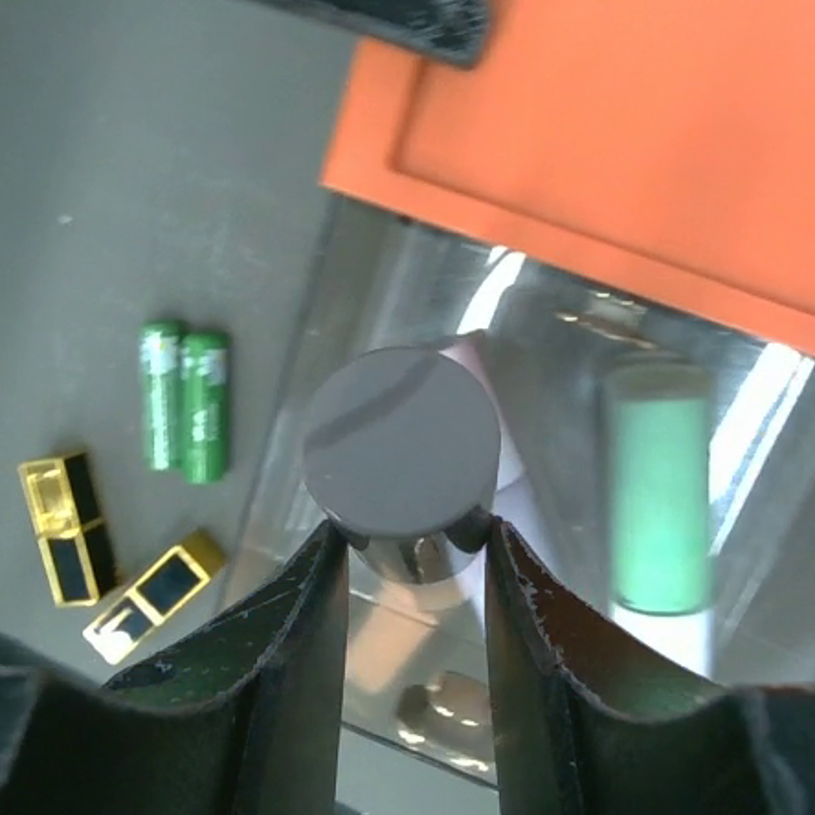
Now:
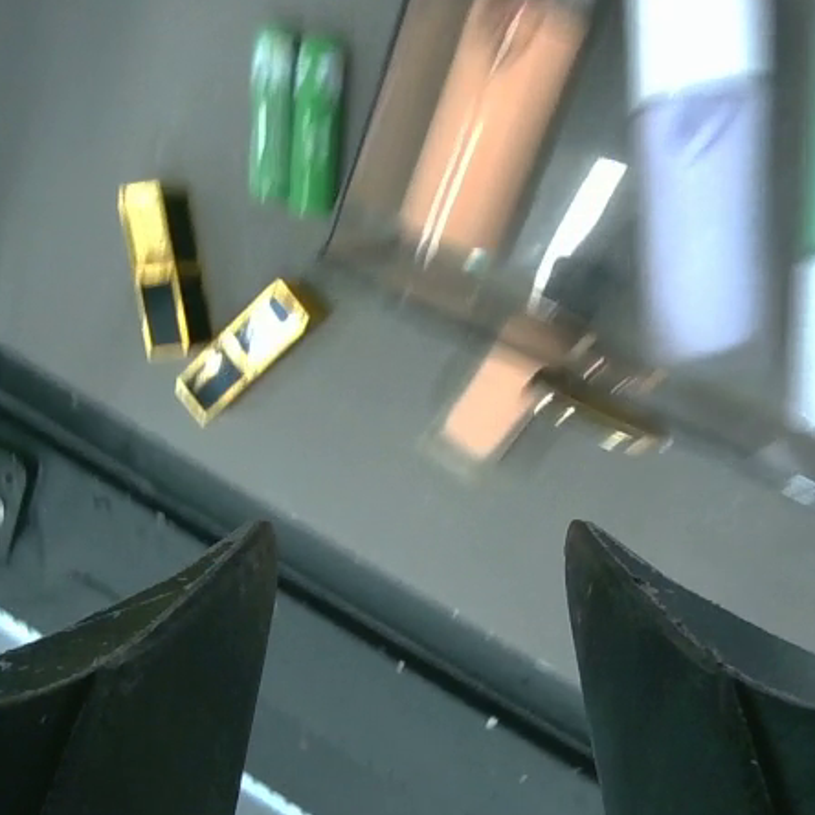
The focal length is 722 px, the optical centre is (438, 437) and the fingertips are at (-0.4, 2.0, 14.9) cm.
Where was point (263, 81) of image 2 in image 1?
[152, 373]
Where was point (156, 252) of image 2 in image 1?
[61, 514]
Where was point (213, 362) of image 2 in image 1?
[123, 610]
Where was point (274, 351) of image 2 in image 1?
[181, 601]
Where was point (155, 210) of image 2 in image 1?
[57, 482]
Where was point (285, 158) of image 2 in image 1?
[178, 438]
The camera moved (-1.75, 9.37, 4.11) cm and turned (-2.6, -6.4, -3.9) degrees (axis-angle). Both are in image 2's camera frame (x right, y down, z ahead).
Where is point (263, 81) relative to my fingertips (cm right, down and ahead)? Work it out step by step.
In image 1: (152, 373)
Lens distortion: small
With the camera's turn undone = (152, 373) rotated by (2.6, 6.4, 3.9) degrees = (246, 327)
Shift in y = 327 - 81 = 246 px
Pixels from centre = 327 - 437 = -110 px
Depth = (focal length * move down - pixels from centre * move ahead) / shift = (722 * 9.37 - (-110) * 4.11) / 246 = (6765.14 - (-452.1)) / 246 = 7217.24 / 246 = 29.3 cm
Right of the camera ~ -7.2 cm
Down from the camera ~ -14.6 cm
From the fingertips = (right, down, depth) - fingertips = (-7.2, -14.6, 29.3) - (-0.4, 2.0, 14.9) = (-6.8, -16.6, 14.4) cm
Between the fingers? no
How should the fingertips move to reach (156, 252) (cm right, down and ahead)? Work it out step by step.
In image 1: (61, 514)
Lens distortion: small
With the camera's turn undone = (61, 514) rotated by (2.6, 6.4, 3.9) degrees = (156, 456)
Shift in y = 456 - 252 = 204 px
Pixels from centre = 456 - 437 = 19 px
Depth = (focal length * move down - pixels from centre * move ahead) / shift = (722 * 9.37 - 19 * 4.11) / 204 = (6765.14 - 78.09) / 204 = 6687.05 / 204 = 32.8 cm
Right of the camera = (x - centre x) * depth / focal length = (156 - 438) * 32.8 / 722 = -12.8 cm
Down from the camera = (y - centre y) * depth / focal length = (252 - 437) * 32.8 / 722 = -8.4 cm
From the fingertips = (right, down, depth) - fingertips = (-12.8, -8.4, 32.8) - (-0.4, 2.0, 14.9) = (-12.4, -10.4, 17.9) cm
Between the fingers? no
